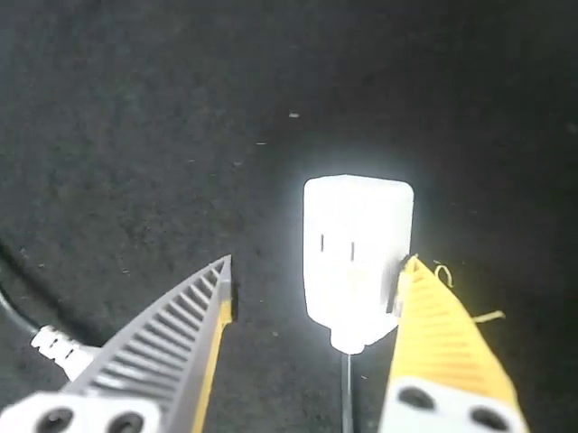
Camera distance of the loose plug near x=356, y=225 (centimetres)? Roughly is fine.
12cm
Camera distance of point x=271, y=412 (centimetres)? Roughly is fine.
16cm
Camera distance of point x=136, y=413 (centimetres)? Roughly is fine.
7cm
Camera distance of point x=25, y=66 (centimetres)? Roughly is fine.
16cm
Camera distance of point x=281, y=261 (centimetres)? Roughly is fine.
15cm
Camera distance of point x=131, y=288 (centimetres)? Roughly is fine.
16cm
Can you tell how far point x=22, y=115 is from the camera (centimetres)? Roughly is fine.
16cm
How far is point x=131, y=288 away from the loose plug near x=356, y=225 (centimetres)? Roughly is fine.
9cm
